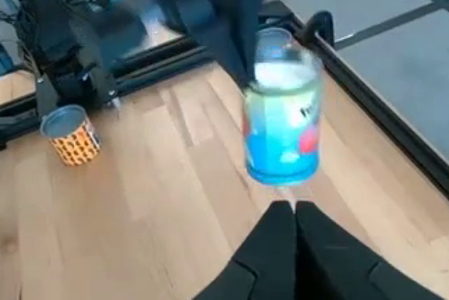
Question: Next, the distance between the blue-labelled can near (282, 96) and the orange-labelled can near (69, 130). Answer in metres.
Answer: About 0.377 metres.

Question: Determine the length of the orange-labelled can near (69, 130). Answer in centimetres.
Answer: About 8.2 centimetres.

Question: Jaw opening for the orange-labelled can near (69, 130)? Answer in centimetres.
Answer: About 5.7 centimetres.

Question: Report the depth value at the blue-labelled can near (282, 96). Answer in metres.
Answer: About 0.347 metres.

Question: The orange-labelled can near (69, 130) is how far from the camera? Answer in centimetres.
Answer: About 61.1 centimetres.

